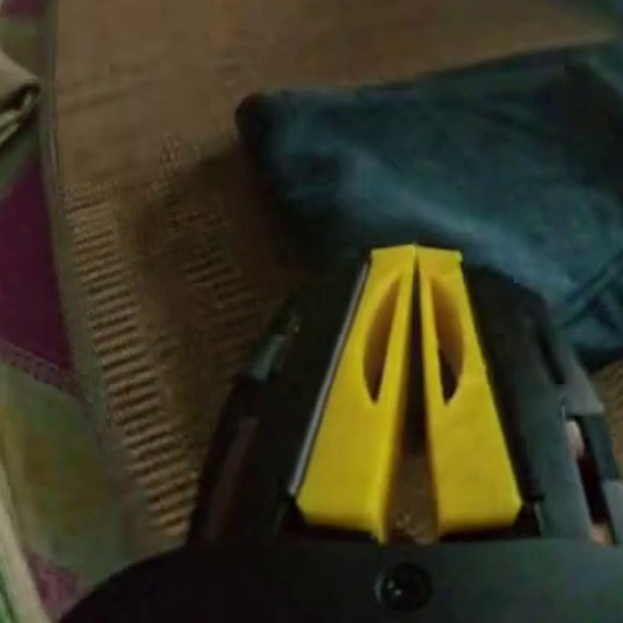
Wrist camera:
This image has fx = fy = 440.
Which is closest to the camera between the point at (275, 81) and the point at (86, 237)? point at (86, 237)
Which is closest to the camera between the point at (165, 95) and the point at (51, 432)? point at (51, 432)
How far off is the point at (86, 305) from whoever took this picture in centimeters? 29.9
